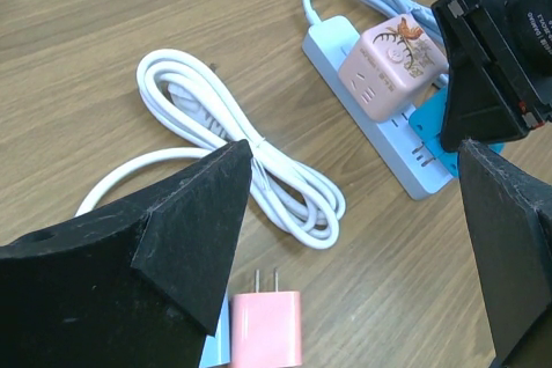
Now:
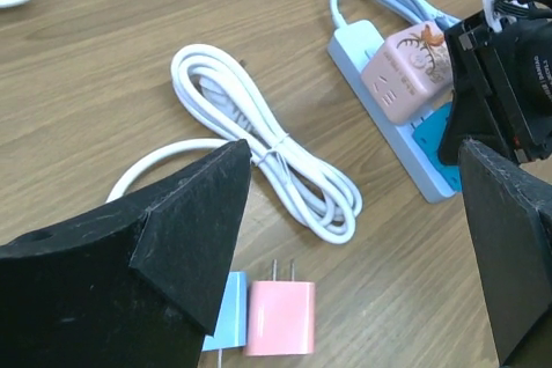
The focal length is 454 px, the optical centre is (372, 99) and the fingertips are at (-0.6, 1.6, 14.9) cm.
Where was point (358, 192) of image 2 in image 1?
[340, 194]
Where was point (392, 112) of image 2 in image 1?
[372, 110]
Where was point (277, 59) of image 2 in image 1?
[250, 60]
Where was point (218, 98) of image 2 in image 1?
[188, 105]
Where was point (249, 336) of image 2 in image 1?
[233, 352]
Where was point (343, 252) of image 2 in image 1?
[327, 257]
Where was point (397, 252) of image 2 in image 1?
[384, 253]
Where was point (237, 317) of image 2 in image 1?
[220, 334]
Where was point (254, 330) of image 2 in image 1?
[238, 346]
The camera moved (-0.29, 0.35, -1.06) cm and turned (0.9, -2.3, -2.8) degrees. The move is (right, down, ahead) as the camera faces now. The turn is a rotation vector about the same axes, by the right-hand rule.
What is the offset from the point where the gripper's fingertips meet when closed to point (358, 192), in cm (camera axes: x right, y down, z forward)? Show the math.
In image 1: (340, 194)
Lens distortion: small
With the camera's turn undone = (340, 194) rotated by (-0.9, 2.3, 2.8) degrees = (353, 200)
Disparity in y = 200 − 192 = 8 px, too small to triangulate
Depth ≈ 35.1 cm
Right of the camera = (x − centre x) × depth ÷ focal length = (358 − 372) × 35.1 ÷ 454 = -1.1 cm
Down from the camera = (y − centre y) × depth ÷ focal length = (192 − 99) × 35.1 ÷ 454 = 7.2 cm
Offset = (right, down, depth) − fingertips = (-1.1, 7.2, 35.1) − (-0.6, 1.6, 14.9) = (-0.5, 5.6, 20.2) cm
Would closing now pinch that exact spot? no
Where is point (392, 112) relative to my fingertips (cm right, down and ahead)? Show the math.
In image 1: (372, 110)
Lens distortion: small
With the camera's turn undone = (372, 110) rotated by (-0.9, 2.3, 2.8) degrees = (390, 118)
Disparity in y = 118 − 112 = 6 px, too small to triangulate
Depth ≈ 36.0 cm
Right of the camera = (x − centre x) × depth ÷ focal length = (392 − 372) × 36.0 ÷ 454 = 1.6 cm
Down from the camera = (y − centre y) × depth ÷ focal length = (112 − 99) × 36.0 ÷ 454 = 1.0 cm
Offset = (right, down, depth) − fingertips = (1.6, 1.0, 36.0) − (-0.6, 1.6, 14.9) = (2.2, -0.6, 21.1) cm
Would closing now pinch that exact spot? no
